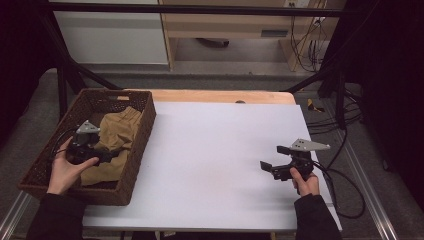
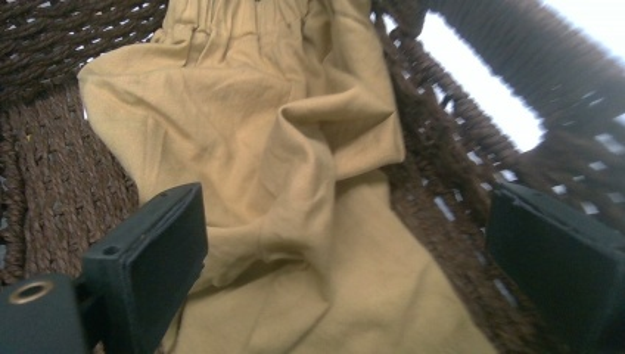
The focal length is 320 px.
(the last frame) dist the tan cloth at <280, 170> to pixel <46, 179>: 17.2 centimeters
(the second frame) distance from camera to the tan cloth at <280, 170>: 15.1 centimeters
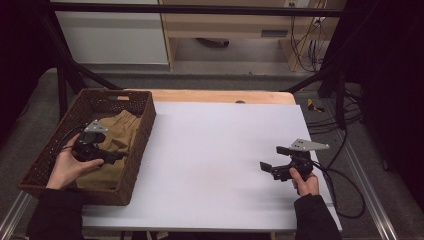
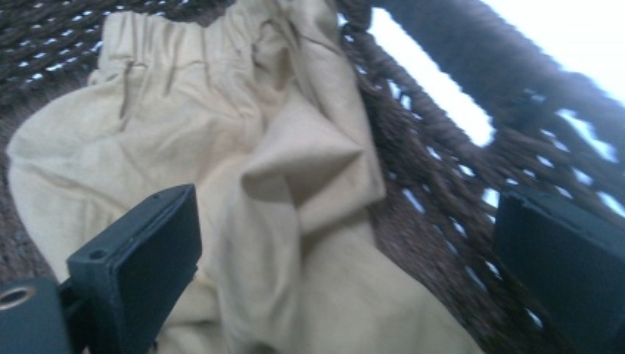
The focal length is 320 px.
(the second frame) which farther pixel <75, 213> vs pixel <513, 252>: Pixel <75, 213>
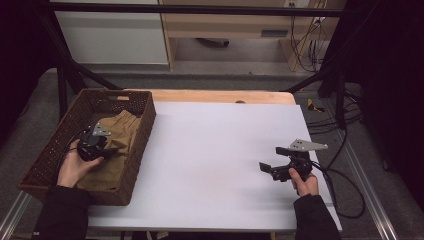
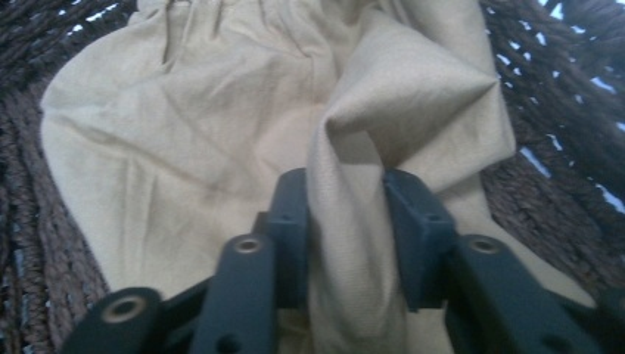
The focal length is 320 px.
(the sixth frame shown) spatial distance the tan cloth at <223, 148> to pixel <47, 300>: 12.9 centimeters
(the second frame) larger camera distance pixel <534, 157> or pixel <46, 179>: Pixel <46, 179>
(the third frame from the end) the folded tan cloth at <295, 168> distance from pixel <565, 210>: 8.8 centimeters
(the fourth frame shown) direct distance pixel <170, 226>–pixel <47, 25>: 22.0 centimeters
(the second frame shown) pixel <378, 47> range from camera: 16.7 centimeters
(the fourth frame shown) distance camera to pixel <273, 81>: 20.0 centimeters
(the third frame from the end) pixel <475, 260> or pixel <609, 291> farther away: Pixel <475, 260>
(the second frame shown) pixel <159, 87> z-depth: 17.0 centimeters
